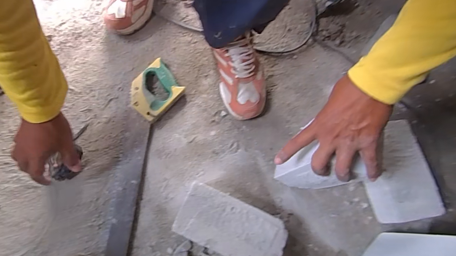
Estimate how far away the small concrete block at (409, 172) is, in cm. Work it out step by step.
Opposite edges: (389, 121), (429, 219)
Real size ≈ 22.6 cm
Size in the image = sqrt((429 - 389)^2 + (219 - 121)^2) = 106 px
Focal length ≈ 270 px
Distance = focal length * real size / size in the image = 270 * 22.6 / 106 = 57.6 cm
